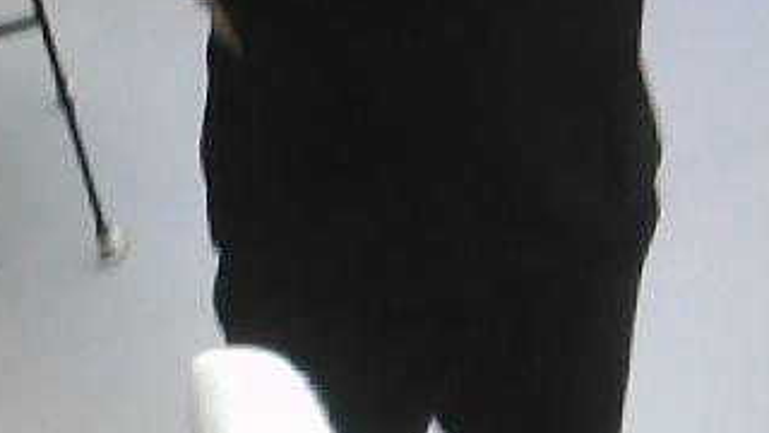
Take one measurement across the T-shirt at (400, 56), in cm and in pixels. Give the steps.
Physical span ≈ 29.2 cm
Opposite edges: (210, 56), (638, 56)
Span in pixels = 638 - 210 = 428 px
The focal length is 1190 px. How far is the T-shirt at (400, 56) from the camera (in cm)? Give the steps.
Depth = focal length * physical span / span in pixels = 1190 * 29.2 / 428 = 81.2 cm
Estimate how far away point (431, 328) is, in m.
0.931
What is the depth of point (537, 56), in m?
0.767
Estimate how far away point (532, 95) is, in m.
0.788
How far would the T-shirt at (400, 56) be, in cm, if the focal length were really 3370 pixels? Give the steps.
Depth = focal length * physical span / span in pixels = 3370 * 29.2 / 428 = 229.9 cm
